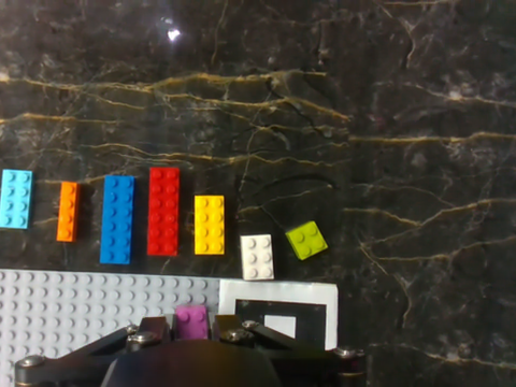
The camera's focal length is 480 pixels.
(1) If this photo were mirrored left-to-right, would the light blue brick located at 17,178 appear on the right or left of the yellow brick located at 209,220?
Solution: right
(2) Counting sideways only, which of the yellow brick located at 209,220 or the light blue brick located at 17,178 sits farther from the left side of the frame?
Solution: the yellow brick
